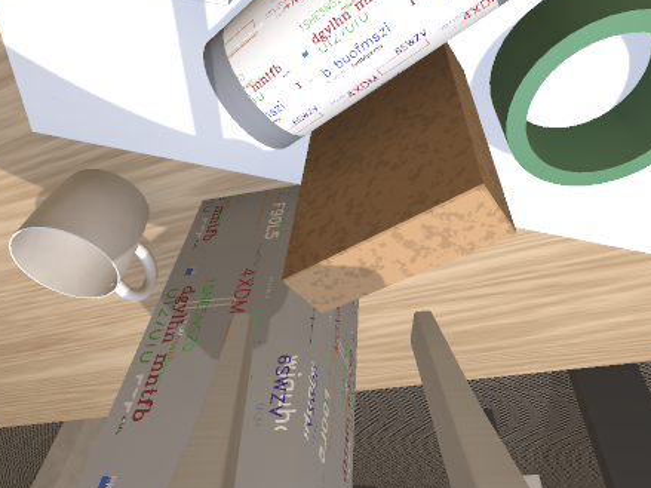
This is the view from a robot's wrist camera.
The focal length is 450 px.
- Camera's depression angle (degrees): 45 degrees
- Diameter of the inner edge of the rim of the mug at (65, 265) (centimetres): 7.2 centimeters
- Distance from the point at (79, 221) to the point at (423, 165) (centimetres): 23.6 centimeters
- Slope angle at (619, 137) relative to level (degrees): 90 degrees
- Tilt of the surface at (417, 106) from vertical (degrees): 0 degrees
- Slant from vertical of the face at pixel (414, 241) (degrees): 90 degrees
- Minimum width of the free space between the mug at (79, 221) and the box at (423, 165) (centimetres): 15.3 centimeters
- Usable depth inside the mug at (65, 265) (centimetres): 6.6 centimeters
